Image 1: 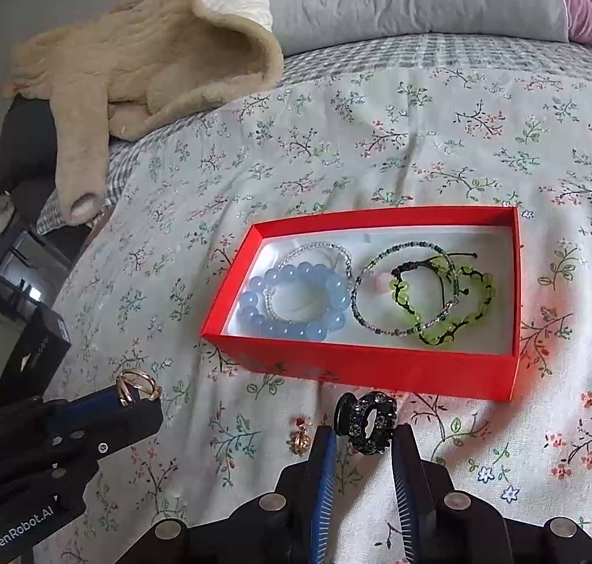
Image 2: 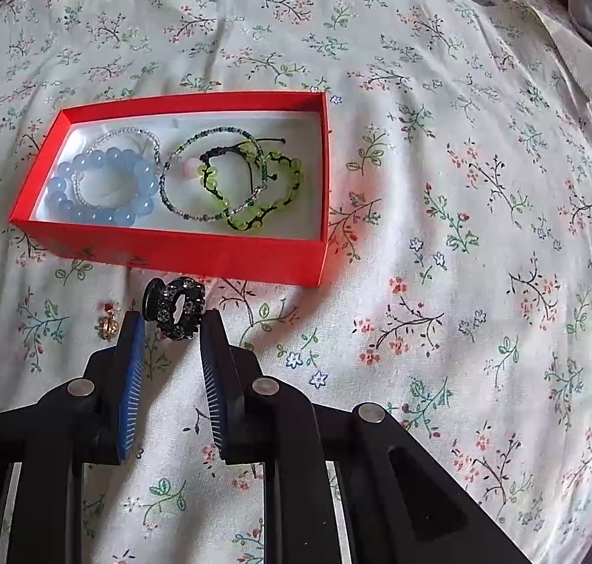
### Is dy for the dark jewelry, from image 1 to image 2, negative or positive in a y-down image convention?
Negative

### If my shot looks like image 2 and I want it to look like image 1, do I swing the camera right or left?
Left

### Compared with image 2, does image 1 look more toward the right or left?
Left

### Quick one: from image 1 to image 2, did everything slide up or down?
Up

